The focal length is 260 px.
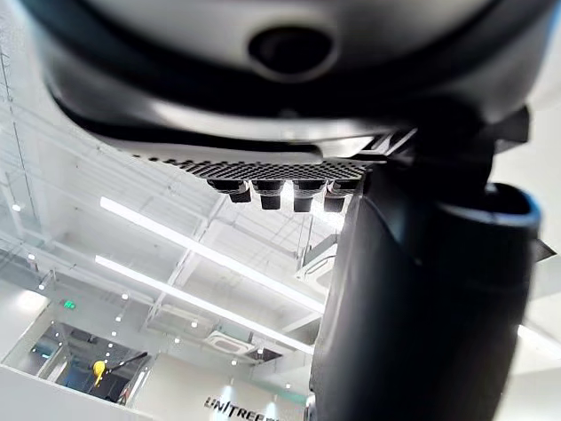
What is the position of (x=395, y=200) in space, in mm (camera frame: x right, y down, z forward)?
(22, -2, 49)

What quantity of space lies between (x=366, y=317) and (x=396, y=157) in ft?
0.117

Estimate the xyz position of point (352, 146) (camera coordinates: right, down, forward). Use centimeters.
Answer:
(1.6, -1.4, 5.8)

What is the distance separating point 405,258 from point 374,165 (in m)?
0.030

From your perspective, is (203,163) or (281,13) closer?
(281,13)

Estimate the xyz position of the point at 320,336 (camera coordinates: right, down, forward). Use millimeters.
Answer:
(10, 32, 64)

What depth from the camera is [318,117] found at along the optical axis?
0.153ft

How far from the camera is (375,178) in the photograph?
61 millimetres

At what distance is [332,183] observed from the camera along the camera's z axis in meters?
0.122

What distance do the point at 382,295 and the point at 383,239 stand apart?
0.010m

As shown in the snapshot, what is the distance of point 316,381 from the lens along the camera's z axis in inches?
2.39

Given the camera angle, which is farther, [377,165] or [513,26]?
[377,165]

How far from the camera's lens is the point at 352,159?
68 millimetres

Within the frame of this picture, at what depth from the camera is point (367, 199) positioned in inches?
2.30

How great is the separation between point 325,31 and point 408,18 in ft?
0.038

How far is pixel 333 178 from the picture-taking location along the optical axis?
3.92 inches

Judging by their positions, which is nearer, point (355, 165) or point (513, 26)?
point (513, 26)

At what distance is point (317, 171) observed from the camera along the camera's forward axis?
0.087 metres

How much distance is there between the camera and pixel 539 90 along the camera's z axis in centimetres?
59.5
